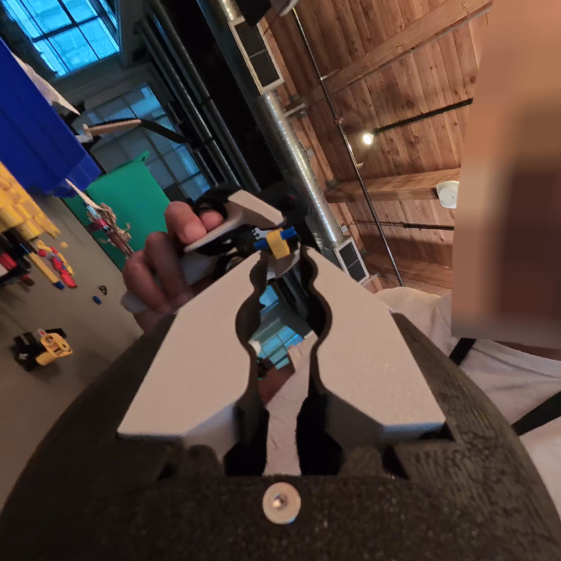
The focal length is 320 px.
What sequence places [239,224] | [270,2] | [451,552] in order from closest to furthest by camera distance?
1. [451,552]
2. [239,224]
3. [270,2]

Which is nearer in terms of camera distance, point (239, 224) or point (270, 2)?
point (239, 224)

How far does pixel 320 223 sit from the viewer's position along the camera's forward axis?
4.25m

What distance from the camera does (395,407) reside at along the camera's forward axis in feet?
0.22

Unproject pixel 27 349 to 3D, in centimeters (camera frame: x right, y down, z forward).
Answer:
(-15.4, 4.2, 20.0)

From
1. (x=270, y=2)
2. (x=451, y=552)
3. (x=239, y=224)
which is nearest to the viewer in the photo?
(x=451, y=552)

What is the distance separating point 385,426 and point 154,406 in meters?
0.05

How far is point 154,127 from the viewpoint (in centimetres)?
151.0

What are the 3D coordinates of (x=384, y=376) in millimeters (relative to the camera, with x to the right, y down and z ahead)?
(25, 23, 74)

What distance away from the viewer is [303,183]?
4.06 metres

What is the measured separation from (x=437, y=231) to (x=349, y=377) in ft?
13.52

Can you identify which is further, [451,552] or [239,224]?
[239,224]

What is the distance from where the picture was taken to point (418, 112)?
3024mm

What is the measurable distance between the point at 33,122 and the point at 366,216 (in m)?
4.54

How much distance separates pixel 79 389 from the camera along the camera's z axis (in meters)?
0.24

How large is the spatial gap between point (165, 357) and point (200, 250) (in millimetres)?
166

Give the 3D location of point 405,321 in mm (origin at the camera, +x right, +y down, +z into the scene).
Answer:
(37, 12, 91)

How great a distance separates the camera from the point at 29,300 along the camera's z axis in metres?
0.27

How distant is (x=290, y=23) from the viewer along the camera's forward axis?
357.3 centimetres

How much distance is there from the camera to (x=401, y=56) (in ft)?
9.25

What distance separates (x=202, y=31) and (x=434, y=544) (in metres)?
6.14

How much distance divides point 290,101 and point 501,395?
4.72 meters
